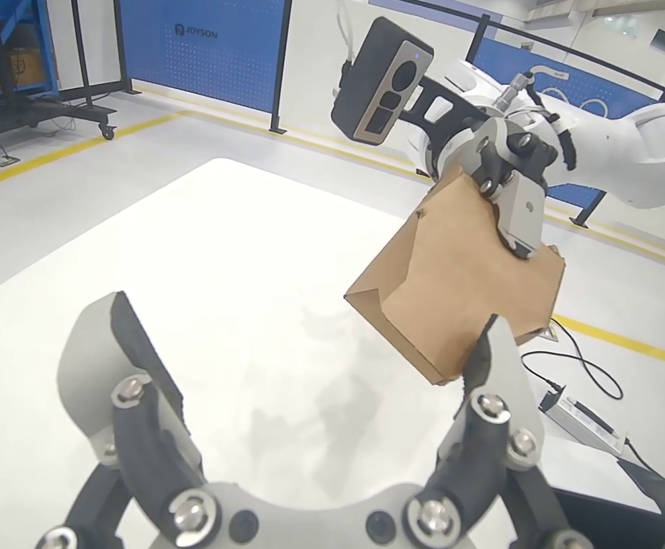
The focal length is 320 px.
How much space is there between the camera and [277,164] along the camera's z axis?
2.455m

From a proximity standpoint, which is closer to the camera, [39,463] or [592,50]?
[39,463]

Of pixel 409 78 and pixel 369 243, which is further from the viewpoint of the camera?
pixel 369 243

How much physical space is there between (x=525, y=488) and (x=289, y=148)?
300.1 centimetres

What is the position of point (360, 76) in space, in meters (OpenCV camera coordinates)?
(0.017, -0.124, 0.210)

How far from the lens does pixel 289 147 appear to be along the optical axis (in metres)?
2.820

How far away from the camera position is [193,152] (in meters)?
2.286

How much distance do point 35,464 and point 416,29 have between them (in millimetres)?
3079

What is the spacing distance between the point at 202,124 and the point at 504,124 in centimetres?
312.2

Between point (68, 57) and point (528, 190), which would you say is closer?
point (528, 190)

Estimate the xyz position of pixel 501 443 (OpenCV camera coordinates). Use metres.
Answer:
(0.039, 0.039, 0.072)

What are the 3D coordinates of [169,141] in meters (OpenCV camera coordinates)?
(-1.188, -0.972, 2.335)

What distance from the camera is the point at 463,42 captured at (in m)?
2.426

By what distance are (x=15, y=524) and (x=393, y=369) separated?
344 mm

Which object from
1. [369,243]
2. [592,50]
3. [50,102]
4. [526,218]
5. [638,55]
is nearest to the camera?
[526,218]

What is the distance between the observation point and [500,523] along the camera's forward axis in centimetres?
25.8

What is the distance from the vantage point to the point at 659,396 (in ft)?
4.591

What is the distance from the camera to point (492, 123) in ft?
0.743

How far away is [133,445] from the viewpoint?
0.203 ft

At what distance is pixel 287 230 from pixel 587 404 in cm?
144.3

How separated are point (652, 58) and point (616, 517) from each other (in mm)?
5687

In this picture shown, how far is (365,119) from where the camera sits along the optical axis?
21.8cm

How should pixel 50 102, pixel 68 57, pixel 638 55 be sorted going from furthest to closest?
pixel 638 55 > pixel 68 57 > pixel 50 102
